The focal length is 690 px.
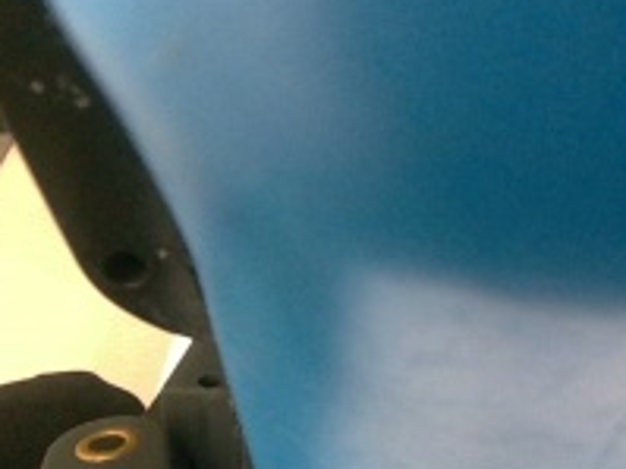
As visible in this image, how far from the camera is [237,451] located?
0.268ft

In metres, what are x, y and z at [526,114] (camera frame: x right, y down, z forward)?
(0.011, -0.006, 0.036)

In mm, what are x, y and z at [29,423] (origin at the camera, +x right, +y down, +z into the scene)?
(-168, 114, 424)

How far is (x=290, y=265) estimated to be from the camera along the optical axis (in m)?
0.047

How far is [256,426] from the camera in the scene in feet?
0.219

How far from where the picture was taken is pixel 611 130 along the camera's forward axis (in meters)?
0.035

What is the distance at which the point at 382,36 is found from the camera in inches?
1.37

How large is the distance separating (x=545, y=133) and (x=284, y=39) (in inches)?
0.57

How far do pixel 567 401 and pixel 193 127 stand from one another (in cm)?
3.2

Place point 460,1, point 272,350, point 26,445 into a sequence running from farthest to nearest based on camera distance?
point 26,445 > point 272,350 > point 460,1

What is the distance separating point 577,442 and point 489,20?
3.4 centimetres

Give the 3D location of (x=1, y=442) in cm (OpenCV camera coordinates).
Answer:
(-17.9, 12.1, 41.0)

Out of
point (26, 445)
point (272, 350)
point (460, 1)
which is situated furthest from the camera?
point (26, 445)

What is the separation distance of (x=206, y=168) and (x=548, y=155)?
2.1 centimetres

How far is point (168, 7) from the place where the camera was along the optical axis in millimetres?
38

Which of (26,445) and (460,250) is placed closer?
(460,250)

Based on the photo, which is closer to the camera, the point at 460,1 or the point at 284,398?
the point at 460,1

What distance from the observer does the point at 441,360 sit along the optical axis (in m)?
0.047

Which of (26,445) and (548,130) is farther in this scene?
(26,445)

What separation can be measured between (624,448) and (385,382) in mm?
20

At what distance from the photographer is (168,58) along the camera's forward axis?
40 mm

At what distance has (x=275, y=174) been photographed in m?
0.042
